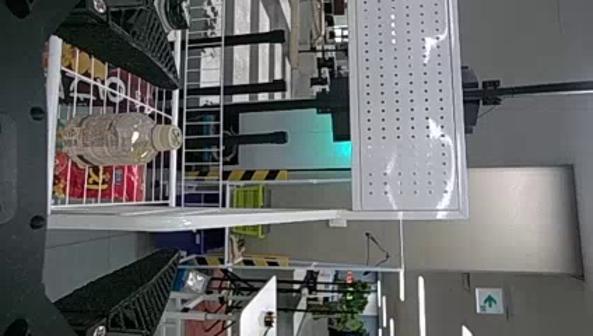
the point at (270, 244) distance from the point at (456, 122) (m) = 1.8
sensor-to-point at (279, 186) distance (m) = 2.2
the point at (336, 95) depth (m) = 1.4
